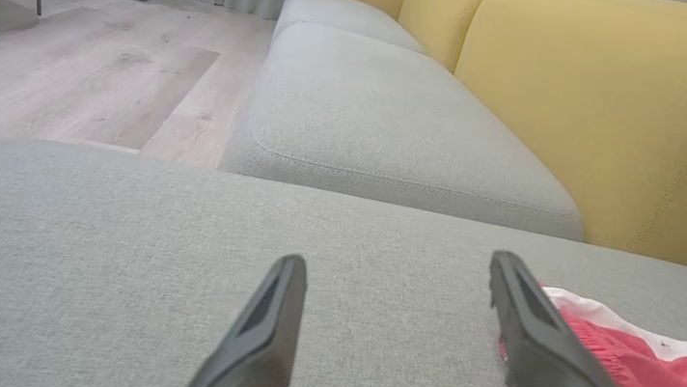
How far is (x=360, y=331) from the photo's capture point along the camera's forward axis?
0.951 ft

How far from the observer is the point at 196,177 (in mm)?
461

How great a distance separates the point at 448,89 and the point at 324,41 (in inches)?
13.46

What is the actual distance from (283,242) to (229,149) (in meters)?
0.375

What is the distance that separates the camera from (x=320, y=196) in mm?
476

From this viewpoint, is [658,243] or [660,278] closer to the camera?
[660,278]

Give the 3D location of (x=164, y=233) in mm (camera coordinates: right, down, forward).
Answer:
(-126, 29, 348)

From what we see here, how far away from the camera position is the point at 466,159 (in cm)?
71.8

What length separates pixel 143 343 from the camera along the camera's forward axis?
0.253m

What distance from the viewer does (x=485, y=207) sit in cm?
66.8

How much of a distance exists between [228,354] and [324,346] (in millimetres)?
205

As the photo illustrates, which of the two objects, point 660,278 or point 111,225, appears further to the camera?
point 660,278

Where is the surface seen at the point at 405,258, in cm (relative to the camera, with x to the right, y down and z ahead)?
(5.1, 5.3, 37.8)

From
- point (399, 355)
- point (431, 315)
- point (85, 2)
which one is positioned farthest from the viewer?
point (85, 2)

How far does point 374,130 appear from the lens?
2.360 ft

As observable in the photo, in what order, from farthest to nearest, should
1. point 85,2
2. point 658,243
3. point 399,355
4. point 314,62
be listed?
point 85,2 → point 314,62 → point 658,243 → point 399,355

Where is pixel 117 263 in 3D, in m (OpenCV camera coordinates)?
(-0.141, 0.045, 0.307)

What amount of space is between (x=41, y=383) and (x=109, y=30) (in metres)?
2.380

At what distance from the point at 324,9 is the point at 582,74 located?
1368 millimetres

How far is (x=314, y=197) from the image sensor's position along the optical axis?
18.49 inches

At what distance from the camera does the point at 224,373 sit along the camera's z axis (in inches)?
2.89

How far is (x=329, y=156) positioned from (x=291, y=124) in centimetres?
8.6

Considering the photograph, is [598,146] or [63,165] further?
[598,146]
